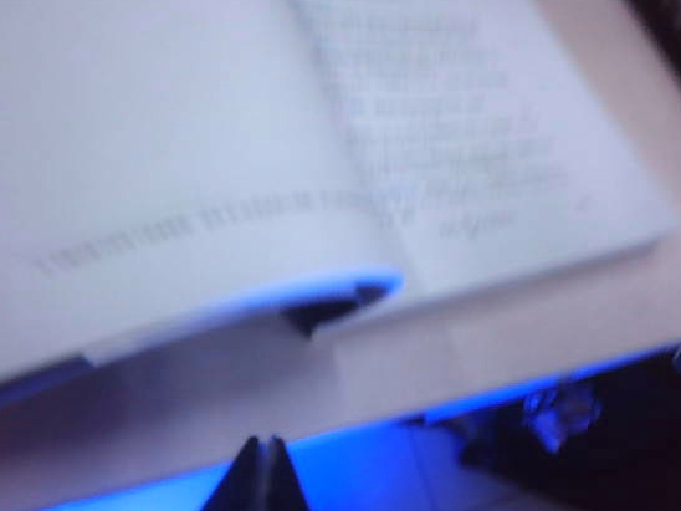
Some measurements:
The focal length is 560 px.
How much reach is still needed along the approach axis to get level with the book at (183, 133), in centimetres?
Around 7.3 cm.
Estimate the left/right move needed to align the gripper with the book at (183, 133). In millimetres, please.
Left 26 mm.
